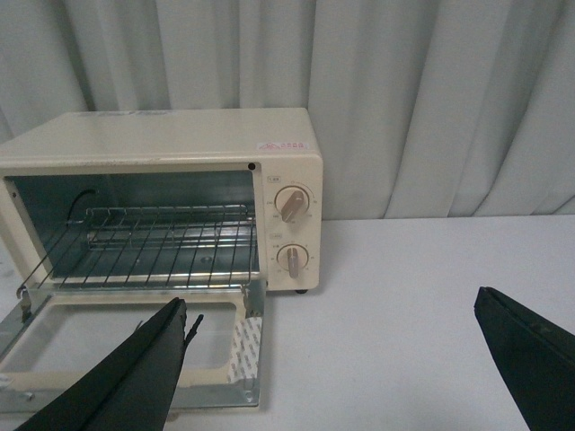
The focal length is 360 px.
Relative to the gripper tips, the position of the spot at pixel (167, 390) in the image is lower.
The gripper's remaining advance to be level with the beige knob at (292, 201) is 0.233 m.
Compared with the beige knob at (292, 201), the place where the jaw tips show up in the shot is lower.
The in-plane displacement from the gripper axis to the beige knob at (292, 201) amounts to 0.004 m to the left and 0.088 m down.
